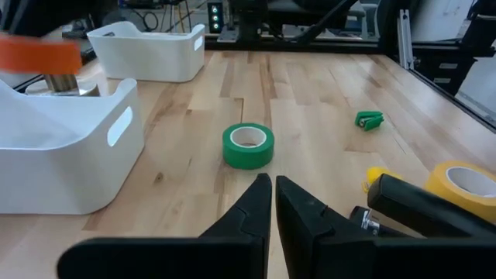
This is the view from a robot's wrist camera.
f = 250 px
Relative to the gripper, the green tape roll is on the left.
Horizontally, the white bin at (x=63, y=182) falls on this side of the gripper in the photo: left
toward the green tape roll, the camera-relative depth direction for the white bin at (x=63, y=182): farther
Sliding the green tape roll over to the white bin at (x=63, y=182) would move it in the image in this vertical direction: down.
